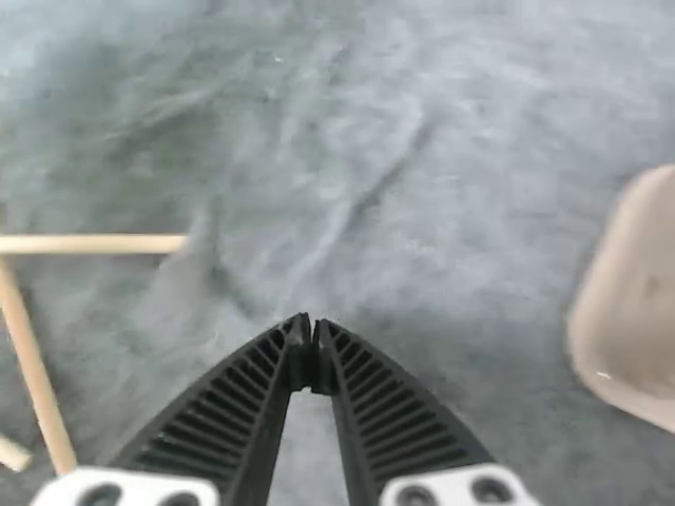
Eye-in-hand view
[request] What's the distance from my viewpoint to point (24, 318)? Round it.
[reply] About 15 centimeters.
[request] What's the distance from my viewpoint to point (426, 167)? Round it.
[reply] About 15 centimeters.
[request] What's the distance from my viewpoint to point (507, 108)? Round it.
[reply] About 15 centimeters.
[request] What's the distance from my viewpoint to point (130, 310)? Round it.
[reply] About 15 centimeters.
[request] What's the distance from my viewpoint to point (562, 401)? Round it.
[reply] About 13 centimeters.
